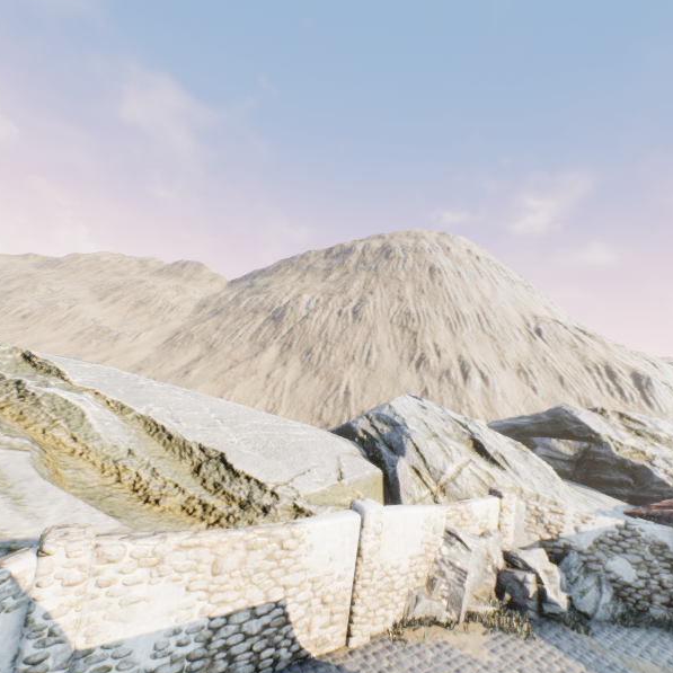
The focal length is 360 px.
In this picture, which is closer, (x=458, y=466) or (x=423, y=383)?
(x=458, y=466)

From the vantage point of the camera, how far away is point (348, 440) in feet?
52.8

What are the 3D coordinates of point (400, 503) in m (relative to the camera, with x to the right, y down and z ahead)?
(2.31, 6.03, 12.91)

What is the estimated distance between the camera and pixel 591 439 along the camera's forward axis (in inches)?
953

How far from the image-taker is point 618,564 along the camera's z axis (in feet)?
39.6

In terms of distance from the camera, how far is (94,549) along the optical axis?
18.8 feet

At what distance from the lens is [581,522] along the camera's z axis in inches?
489

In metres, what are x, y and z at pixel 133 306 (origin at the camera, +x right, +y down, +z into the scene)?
(-42.25, -6.22, 74.98)

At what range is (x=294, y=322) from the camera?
5945 cm

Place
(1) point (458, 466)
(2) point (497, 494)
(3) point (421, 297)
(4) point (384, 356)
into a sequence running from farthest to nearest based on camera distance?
1. (3) point (421, 297)
2. (4) point (384, 356)
3. (1) point (458, 466)
4. (2) point (497, 494)

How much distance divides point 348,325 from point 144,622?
170ft

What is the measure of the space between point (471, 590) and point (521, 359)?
47892 millimetres

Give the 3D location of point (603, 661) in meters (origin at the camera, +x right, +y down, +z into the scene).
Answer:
(7.03, 8.56, 9.37)

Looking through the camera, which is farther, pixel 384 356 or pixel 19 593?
pixel 384 356

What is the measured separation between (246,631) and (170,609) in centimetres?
176

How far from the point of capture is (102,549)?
19.1 feet

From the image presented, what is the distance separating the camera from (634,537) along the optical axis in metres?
12.1

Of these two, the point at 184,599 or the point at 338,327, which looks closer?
the point at 184,599

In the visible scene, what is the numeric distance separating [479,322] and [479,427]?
43.0 metres

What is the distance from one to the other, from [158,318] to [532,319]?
70.2 m

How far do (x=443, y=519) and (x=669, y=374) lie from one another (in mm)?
94064

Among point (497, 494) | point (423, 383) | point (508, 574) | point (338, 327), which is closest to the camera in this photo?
point (508, 574)

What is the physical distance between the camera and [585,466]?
23754mm
